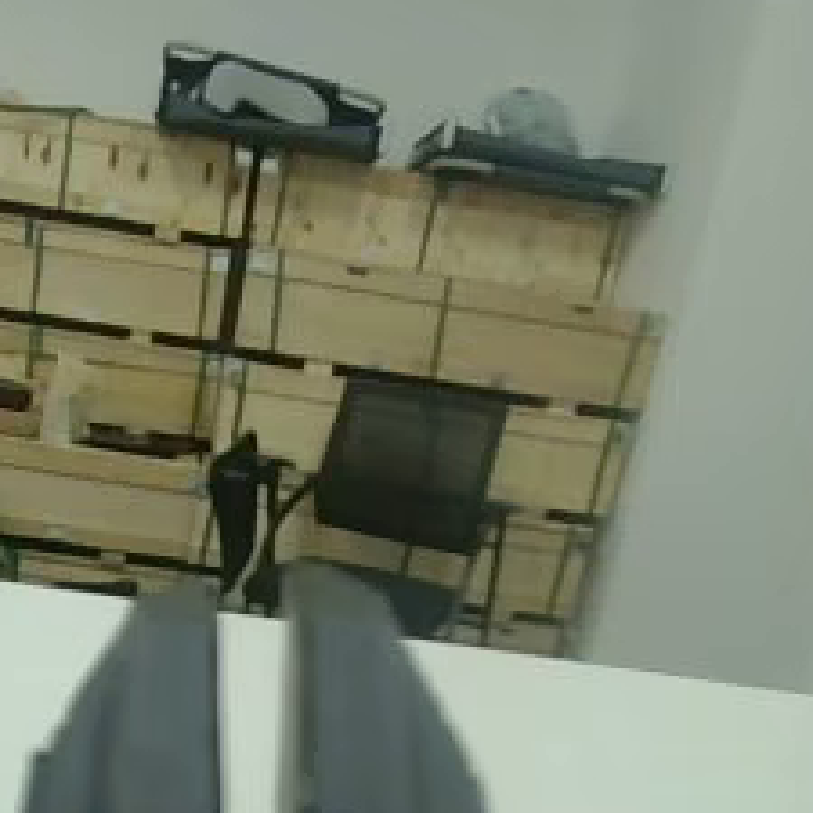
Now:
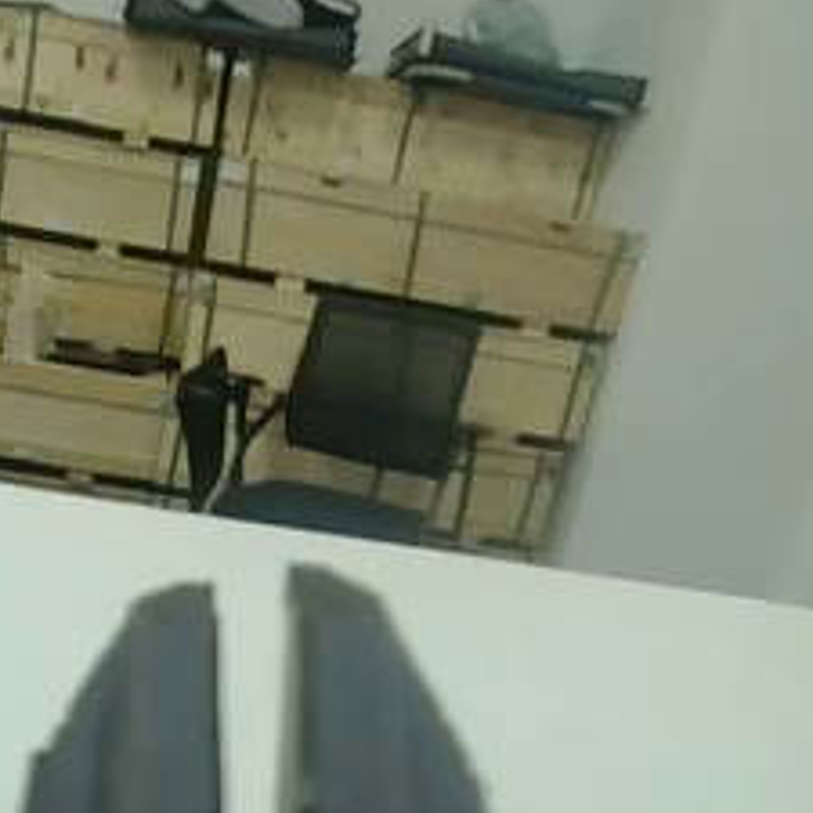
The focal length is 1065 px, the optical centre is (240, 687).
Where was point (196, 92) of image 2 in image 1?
[226, 187]
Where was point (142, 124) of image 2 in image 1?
[173, 219]
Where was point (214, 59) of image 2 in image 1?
[243, 156]
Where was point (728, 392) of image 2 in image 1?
[757, 467]
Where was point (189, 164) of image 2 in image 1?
[219, 255]
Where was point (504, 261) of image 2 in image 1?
[528, 343]
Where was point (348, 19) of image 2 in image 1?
[372, 116]
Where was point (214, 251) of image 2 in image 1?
[244, 337]
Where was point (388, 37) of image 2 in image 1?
[411, 132]
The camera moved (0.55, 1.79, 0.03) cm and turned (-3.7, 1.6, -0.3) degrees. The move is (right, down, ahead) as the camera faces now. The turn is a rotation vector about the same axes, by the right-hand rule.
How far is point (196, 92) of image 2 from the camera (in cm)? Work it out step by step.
Same point in image 1: (226, 187)
Lens distortion: small
With the camera's turn undone = (226, 187) rotated by (3.7, -1.6, 0.3) degrees = (198, 100)
Disparity in y = 100 - 92 = 8 px, too small to triangulate
Depth ≈ 252.1 cm
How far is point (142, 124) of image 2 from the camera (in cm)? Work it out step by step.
Same point in image 1: (173, 219)
Lens distortion: small
With the camera's turn undone = (173, 219) rotated by (3.7, -1.6, 0.3) degrees = (143, 133)
Disparity in y = 133 - 124 = 9 px, too small to triangulate
Depth ≈ 254.7 cm
